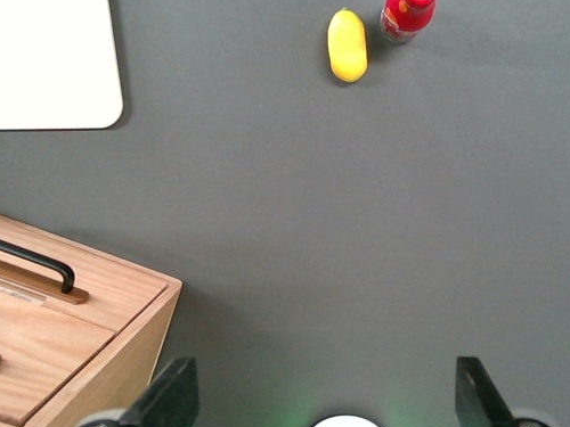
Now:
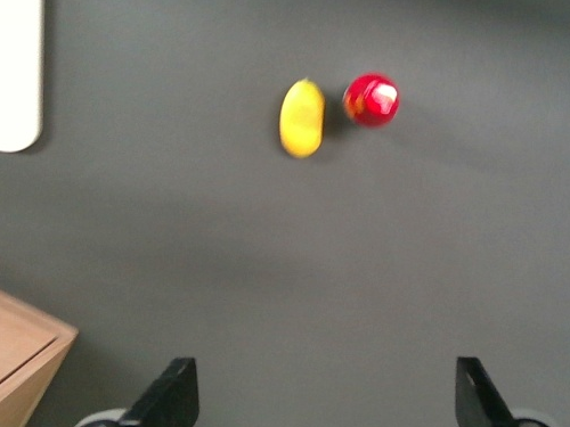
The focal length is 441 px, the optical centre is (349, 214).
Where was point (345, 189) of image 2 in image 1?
[397, 106]
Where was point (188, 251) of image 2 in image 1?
[266, 189]
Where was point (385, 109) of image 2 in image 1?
[426, 2]
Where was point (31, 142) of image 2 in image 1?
[119, 116]
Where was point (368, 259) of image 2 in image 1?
[428, 168]
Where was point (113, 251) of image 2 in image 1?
[201, 200]
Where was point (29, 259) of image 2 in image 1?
[133, 219]
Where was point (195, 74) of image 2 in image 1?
[245, 25]
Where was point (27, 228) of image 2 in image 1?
[128, 192]
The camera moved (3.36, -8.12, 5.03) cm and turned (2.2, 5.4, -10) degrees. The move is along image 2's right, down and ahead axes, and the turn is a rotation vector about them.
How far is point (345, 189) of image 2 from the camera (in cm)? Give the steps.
In image 1: (397, 106)
Lens distortion: small
Corrected for the turn = (397, 106) rotated by (-2.2, -5.4, 10) degrees = (371, 131)
Disparity in y = 131 - 189 = -58 px
Pixels from centre = 131 - 214 = -83 px
Depth = (focal length * move down - pixels from centre * move ahead) / disparity = (441 * (-8.12) - (-83) * 5.03) / (-58) = (-3580.92 - (-417.49)) / (-58) = -3163.43 / (-58) = 54.5 cm
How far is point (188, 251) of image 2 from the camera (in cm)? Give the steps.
In image 1: (266, 189)
Lens distortion: small
Corrected for the turn = (266, 189) rotated by (-2.2, -5.4, 10) degrees = (227, 188)
Disparity in y = 188 - 251 = -63 px
Pixels from centre = 188 - 214 = -26 px
Depth = (focal length * move down - pixels from centre * move ahead) / disparity = (441 * (-8.12) - (-26) * 5.03) / (-63) = (-3580.92 - (-130.78)) / (-63) = -3450.14 / (-63) = 54.8 cm
